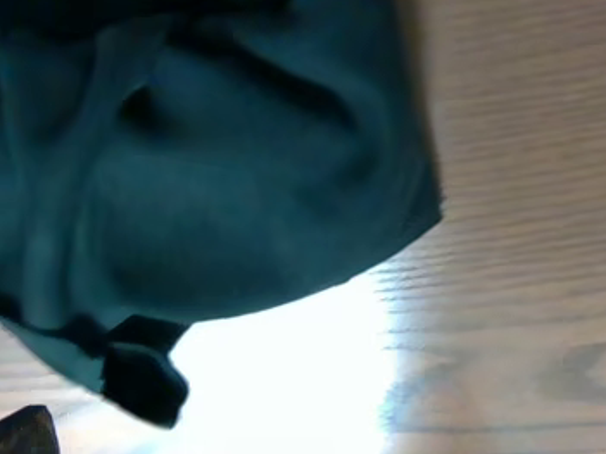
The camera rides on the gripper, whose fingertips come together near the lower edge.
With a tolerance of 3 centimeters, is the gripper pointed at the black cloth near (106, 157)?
No
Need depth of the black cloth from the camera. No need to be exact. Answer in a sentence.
The black cloth sits about 16 centimeters away.
